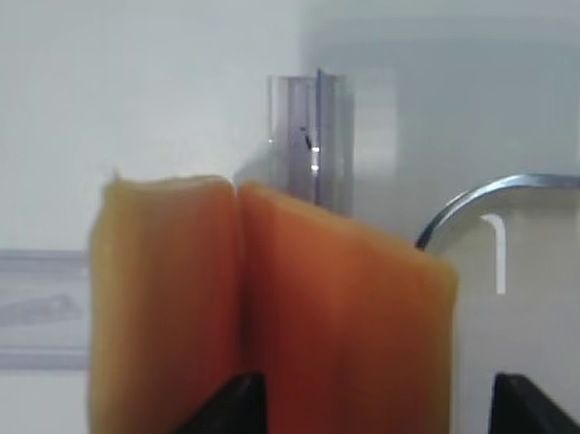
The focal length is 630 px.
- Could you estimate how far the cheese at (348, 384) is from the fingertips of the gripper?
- 0.3 in
